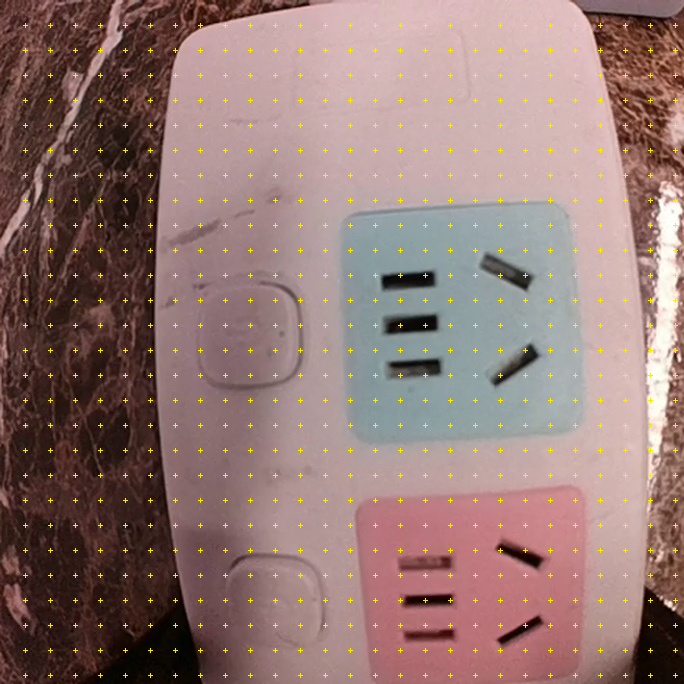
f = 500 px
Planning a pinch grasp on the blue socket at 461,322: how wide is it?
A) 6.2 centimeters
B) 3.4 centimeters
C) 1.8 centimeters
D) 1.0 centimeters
B) 3.4 centimeters
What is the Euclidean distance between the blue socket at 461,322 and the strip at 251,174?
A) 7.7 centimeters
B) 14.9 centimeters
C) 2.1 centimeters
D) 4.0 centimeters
D) 4.0 centimeters
